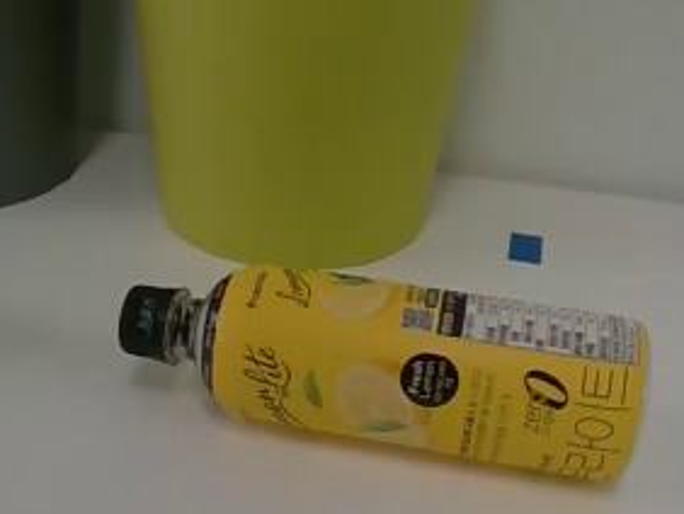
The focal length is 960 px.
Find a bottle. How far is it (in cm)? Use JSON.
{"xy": [396, 364], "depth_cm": 35.3}
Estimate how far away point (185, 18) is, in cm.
45.6
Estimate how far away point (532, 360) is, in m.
0.348
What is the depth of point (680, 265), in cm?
55.3
